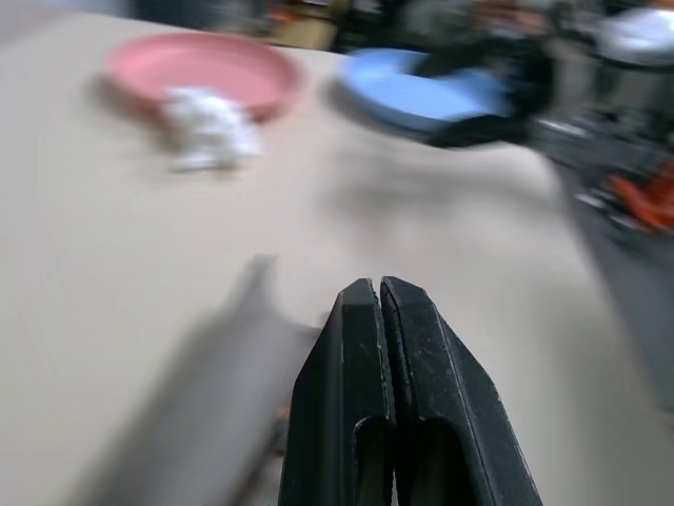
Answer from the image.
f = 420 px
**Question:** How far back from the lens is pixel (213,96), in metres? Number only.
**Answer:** 0.333

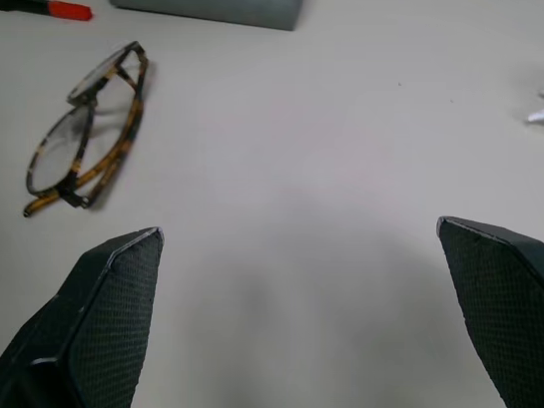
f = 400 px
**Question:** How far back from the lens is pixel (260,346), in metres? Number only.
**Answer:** 0.140

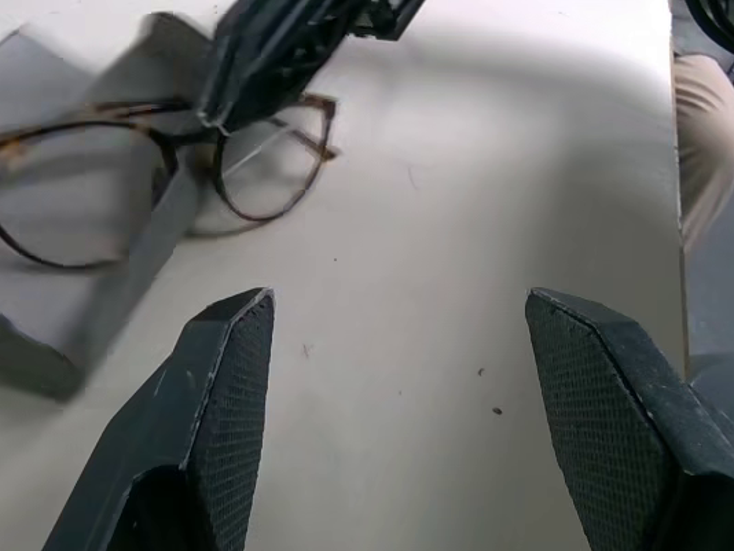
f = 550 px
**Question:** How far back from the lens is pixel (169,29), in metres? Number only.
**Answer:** 0.203

